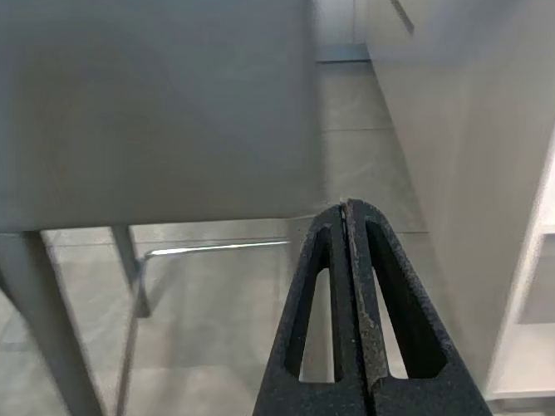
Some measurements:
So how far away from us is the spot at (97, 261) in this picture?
approximately 134.5 centimetres
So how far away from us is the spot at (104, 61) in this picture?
approximately 46.6 centimetres
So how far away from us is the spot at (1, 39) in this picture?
approximately 45.6 centimetres
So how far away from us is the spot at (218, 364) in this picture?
approximately 104.9 centimetres
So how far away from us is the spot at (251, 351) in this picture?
approximately 106.6 centimetres
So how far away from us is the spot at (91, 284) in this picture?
approximately 127.5 centimetres
